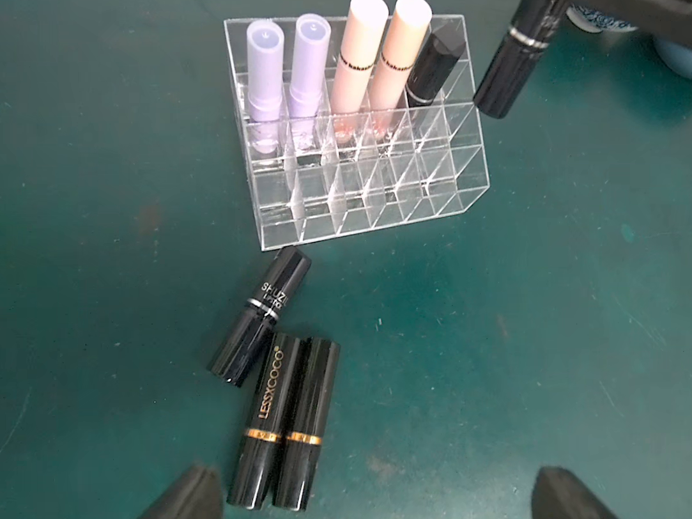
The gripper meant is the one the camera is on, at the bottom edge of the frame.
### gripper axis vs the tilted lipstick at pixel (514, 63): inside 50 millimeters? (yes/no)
No.

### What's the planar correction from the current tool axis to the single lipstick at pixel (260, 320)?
Left 6.3 centimeters; down 4.9 centimeters.

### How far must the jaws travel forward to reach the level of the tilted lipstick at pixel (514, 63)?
14.8 centimeters.

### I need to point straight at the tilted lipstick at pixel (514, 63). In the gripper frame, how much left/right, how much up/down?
Right 6.2 centimeters; up 7.1 centimeters.

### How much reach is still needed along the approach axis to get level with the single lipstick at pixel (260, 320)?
12.9 centimeters.

